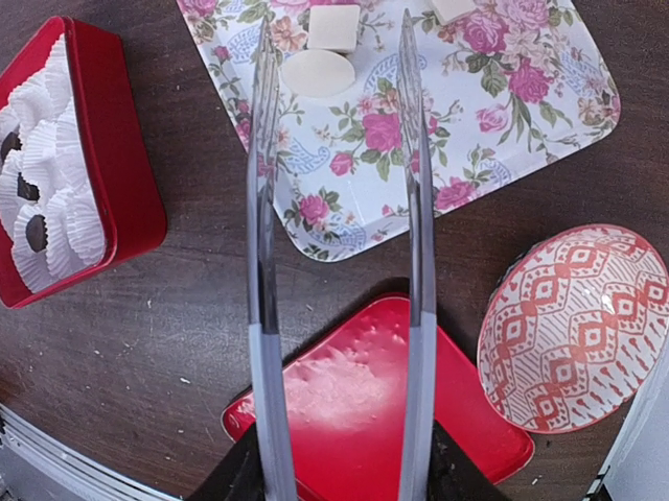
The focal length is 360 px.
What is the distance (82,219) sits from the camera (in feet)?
0.703

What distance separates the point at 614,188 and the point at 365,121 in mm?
162

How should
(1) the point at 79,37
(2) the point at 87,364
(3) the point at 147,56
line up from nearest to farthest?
1. (1) the point at 79,37
2. (3) the point at 147,56
3. (2) the point at 87,364

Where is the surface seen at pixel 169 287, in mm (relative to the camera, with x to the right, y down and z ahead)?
(-124, 29, 239)

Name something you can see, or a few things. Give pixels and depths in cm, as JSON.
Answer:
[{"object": "floral tray", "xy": [502, 116], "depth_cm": 17.7}, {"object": "red lid", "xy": [355, 419], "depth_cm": 23.5}, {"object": "patterned dish", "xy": [575, 325], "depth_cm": 18.5}]

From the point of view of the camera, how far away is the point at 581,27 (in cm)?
14.3

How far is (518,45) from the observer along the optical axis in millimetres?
165

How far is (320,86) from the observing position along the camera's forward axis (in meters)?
0.183

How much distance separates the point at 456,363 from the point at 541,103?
0.554ft

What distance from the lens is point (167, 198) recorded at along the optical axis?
0.225m

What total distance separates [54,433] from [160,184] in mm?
422

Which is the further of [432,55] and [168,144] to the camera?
[168,144]

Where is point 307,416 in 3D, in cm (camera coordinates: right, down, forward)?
(-2.3, 12.4, 24.0)

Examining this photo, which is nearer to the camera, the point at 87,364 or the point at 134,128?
the point at 134,128

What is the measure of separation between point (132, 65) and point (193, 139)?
0.087 metres

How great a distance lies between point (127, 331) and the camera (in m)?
0.257

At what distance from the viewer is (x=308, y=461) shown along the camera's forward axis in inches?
9.92

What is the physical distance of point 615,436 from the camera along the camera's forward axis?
20.7 centimetres
